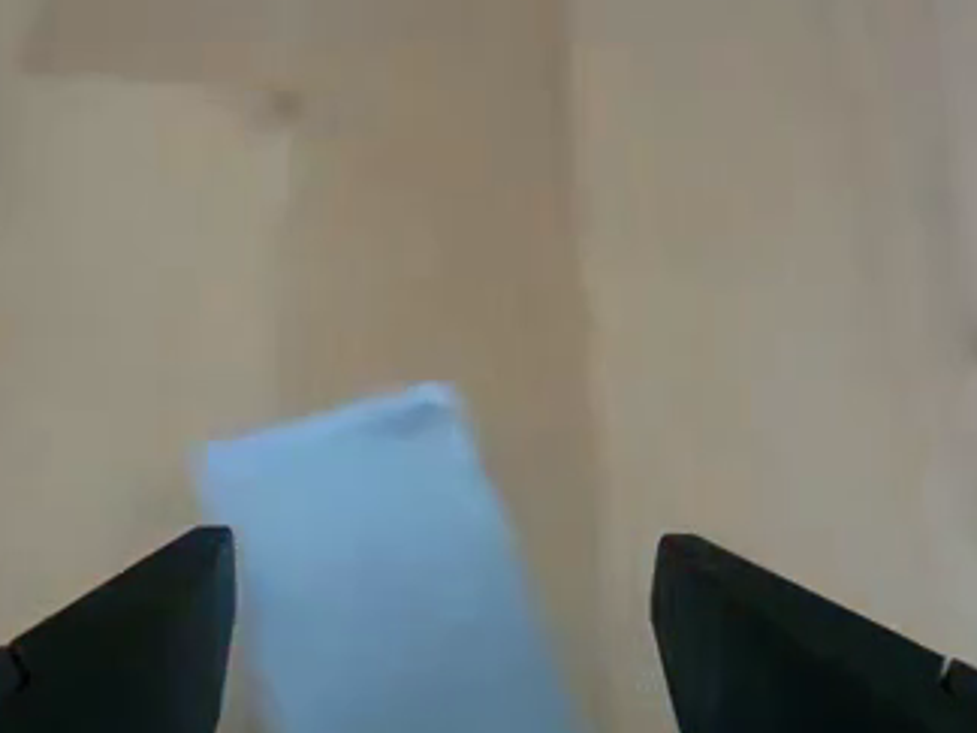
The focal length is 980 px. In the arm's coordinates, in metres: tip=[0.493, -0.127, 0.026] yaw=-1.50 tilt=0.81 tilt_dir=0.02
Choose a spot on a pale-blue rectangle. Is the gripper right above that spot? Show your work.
Pale-blue rectangle: pixel (414, 665)
Going straight down, the gripper lands at: (430, 595)
Offset right in the image: about -0.002 m
Offset up in the image: about -0.008 m
Image right, in the arm's axes = (cos(yaw), sin(yaw)) = (cos(-1.50), sin(-1.50)) = (0.071, -0.997)
Image up, in the arm's axes = (-sin(yaw), cos(yaw)) = (0.997, 0.071)
Move = offset right * image right + offset up * image up = -0.002 * (0.071, -0.997) + (-0.008) * (0.997, 0.071) = (-0.008, 0.001) m
Goal = tip + move = (0.493, -0.127) + (-0.008, 0.001) = (0.485, -0.126) m
Length of the move = sqrt((-0.008)^2 + 0.001^2) = 0.008 m
Lined up (within 0.02 m)? 0.008 < 0.02, so yes
